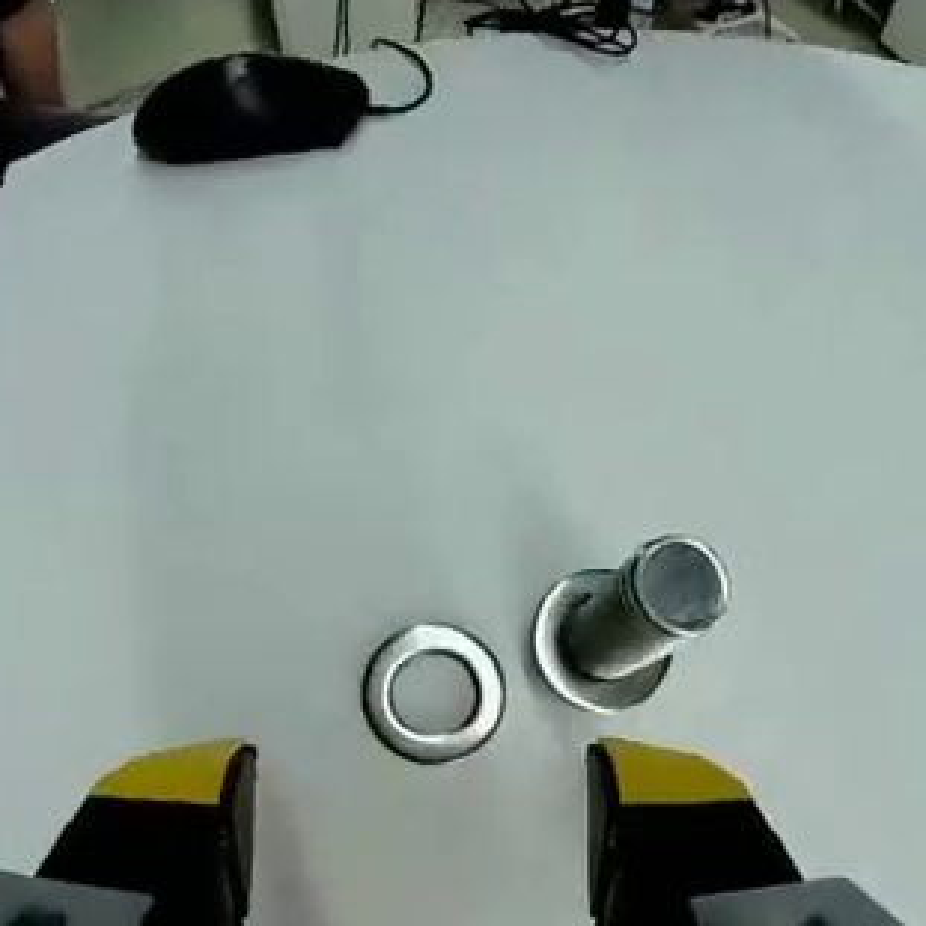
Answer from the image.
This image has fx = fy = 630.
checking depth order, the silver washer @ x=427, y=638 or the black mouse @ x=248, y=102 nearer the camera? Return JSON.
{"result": "silver washer"}
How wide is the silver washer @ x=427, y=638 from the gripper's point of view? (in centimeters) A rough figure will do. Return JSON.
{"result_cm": 4}
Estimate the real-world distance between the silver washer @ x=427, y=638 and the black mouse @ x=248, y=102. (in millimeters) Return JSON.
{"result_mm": 232}
